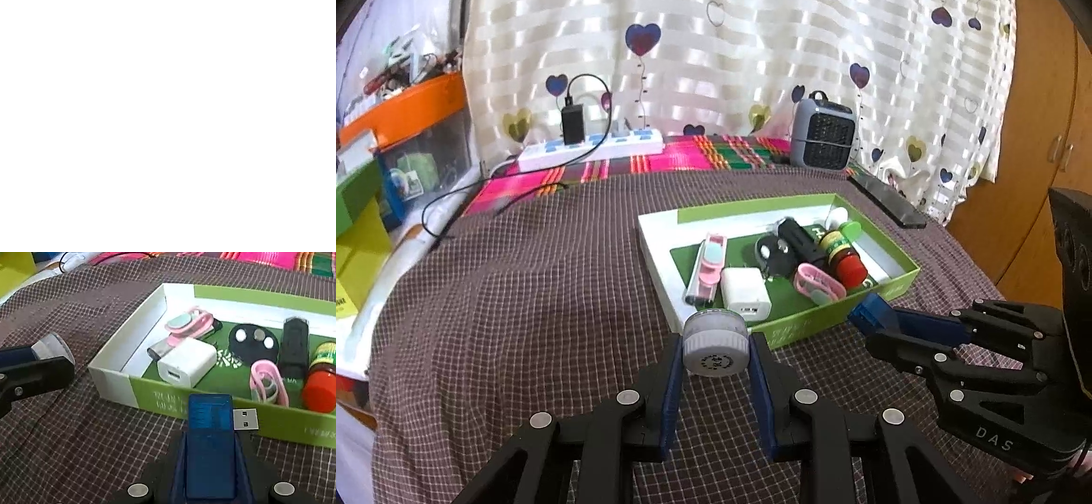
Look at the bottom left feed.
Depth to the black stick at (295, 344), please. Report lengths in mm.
216 millimetres, roughly.
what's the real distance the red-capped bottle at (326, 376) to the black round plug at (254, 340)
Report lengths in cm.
Best guess: 7.2 centimetres.
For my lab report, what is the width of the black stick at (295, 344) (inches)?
I'd say 1.0 inches.
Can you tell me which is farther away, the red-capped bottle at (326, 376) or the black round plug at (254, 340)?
That would be the black round plug.
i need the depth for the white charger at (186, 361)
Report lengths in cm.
Looks like 20.6 centimetres.
